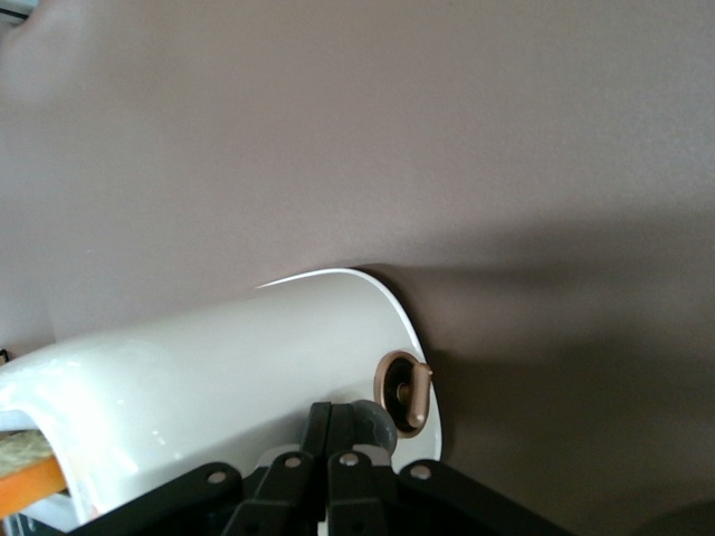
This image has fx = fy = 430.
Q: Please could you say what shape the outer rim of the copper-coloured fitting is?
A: Round or oval ring
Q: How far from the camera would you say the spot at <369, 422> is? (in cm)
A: Maybe 16.1cm.
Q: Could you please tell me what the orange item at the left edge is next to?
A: The glossy white object
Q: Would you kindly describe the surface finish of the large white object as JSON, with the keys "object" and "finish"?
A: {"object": "large white object", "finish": "smooth and glossy"}
